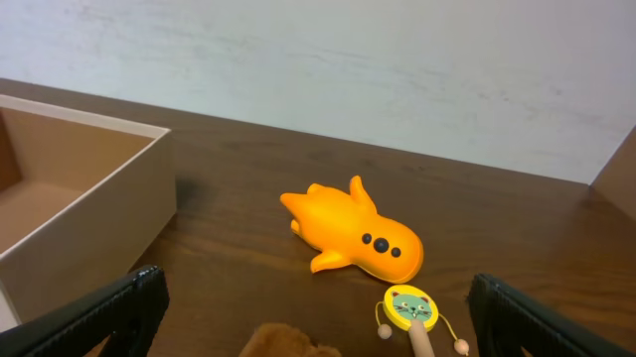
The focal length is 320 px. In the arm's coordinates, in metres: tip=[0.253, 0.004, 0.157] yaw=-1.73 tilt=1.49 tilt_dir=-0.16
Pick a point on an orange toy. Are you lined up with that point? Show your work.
Orange toy: at (359, 238)
Spot straight below the gripper: below the image
Gap right in the image ≈ 0.052 m
Gap up in the image ≈ 0.171 m
Image right, in the arm's axes = (cos(yaw), sin(yaw)) = (cos(-1.73), sin(-1.73)) = (-0.159, -0.987)
Image up, in the arm's axes = (-sin(yaw), cos(yaw)) = (0.987, -0.159)
Move = gap right × image right + gap up × image up = 0.052 × (-0.159, -0.987) + 0.171 × (0.987, -0.159) = (0.161, -0.079) m
Goal = tip + move = (0.253, 0.004) + (0.161, -0.079) = (0.414, -0.075) m
Length of the move = √(0.161² + (-0.079)²) = 0.179 m
Lined up (within 0.02 m)? 0.179 ≥ 0.02, so no
